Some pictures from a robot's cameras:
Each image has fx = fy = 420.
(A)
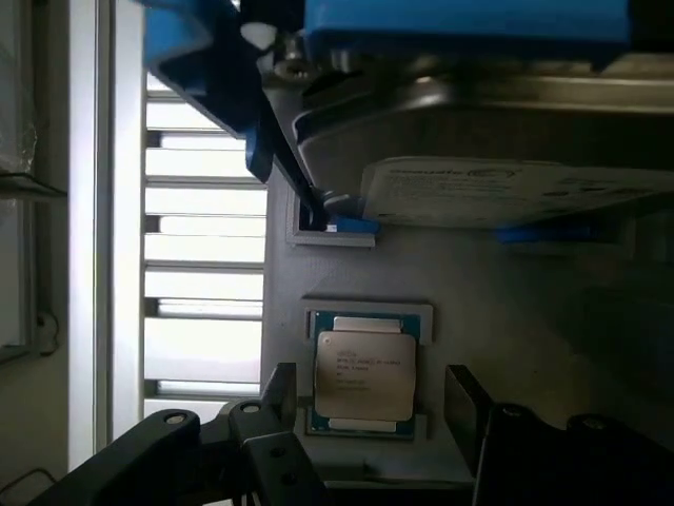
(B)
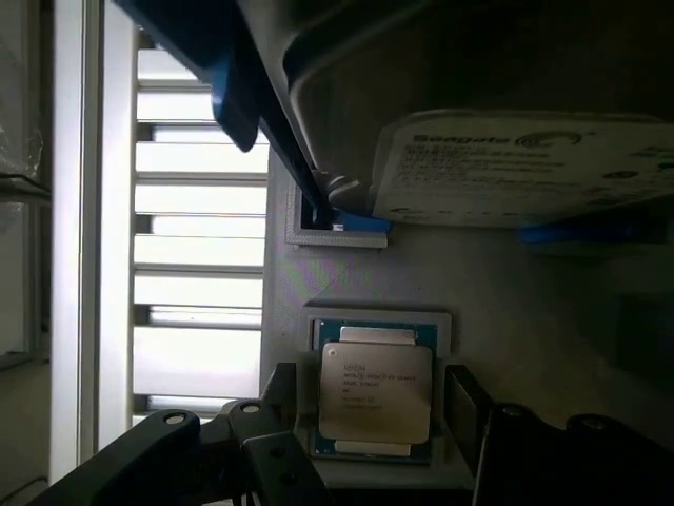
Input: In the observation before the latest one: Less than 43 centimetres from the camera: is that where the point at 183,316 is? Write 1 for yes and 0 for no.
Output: 1
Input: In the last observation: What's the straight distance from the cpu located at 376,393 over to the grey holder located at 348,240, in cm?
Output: 6.1
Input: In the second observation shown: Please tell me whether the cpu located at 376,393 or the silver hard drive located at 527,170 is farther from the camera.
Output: cpu
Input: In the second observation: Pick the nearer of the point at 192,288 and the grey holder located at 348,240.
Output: grey holder located at 348,240
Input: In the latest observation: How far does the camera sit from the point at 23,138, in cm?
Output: 90.8
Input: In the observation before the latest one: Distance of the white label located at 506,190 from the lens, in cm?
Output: 8.8
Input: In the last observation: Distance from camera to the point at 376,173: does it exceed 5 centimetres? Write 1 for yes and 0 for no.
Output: 1
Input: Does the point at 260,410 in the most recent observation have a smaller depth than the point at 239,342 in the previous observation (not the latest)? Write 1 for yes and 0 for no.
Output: 1
